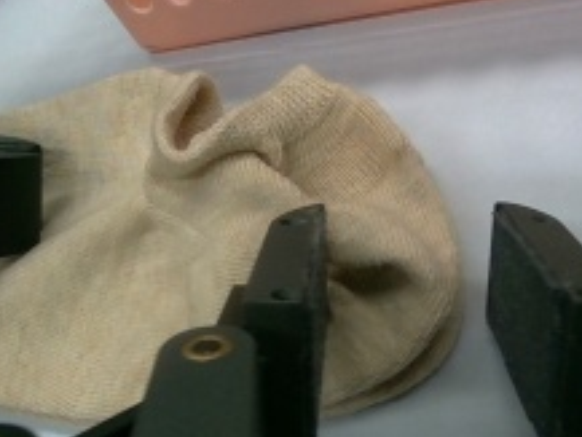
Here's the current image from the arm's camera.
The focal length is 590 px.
1. I'd like to know which is nearer the camera: pixel <272, 352> or pixel <476, 9>. Format: JSON
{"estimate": "pixel <272, 352>"}
2. I'd like to know which is nearer the camera: pixel <449, 435> or pixel <274, 151>. Format: JSON
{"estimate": "pixel <449, 435>"}
3. I'd like to know which is nearer the camera: pixel <556, 189> or pixel <6, 84>. Format: JSON
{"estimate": "pixel <556, 189>"}
4. depth from camera for pixel <411, 60>
[mm] Format: JSON
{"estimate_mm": 159}
5. For the log: distance between pixel <556, 189> and pixel <411, 60>, in mm? Format: JSON
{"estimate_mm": 62}
